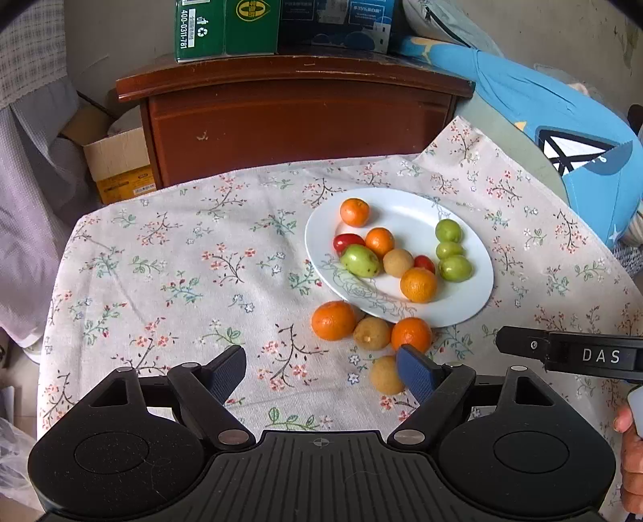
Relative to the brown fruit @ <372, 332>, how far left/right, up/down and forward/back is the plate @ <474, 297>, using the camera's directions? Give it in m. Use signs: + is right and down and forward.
[0.110, -0.022, 0.045]
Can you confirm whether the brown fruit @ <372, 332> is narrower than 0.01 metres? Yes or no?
no
